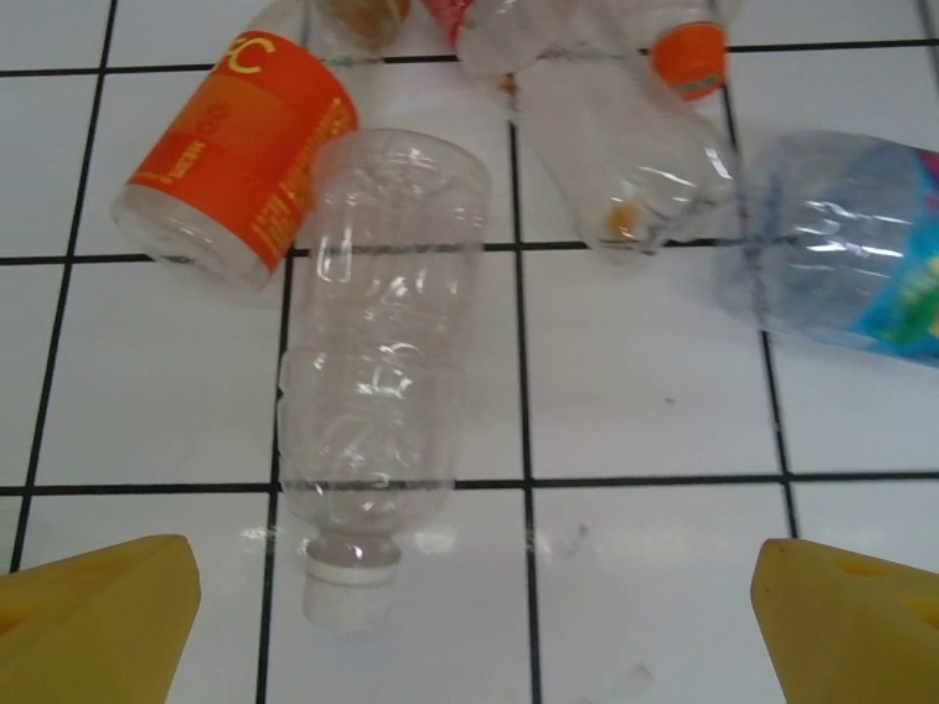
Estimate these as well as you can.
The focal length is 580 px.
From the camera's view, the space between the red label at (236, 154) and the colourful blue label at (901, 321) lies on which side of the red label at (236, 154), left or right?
Right
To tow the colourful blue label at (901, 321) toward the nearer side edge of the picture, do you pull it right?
Yes
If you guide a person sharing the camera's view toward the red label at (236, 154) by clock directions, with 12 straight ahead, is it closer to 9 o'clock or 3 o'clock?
9 o'clock
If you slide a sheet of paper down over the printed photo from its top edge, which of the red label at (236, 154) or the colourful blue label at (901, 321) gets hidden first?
The red label
